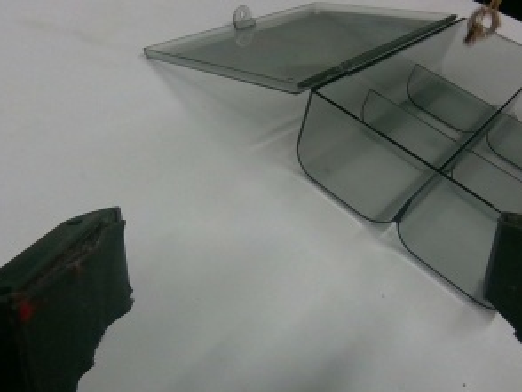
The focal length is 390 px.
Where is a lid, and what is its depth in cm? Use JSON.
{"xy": [286, 50], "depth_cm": 27.8}
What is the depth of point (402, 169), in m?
0.155
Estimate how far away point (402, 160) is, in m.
0.153
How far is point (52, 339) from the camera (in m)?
0.063
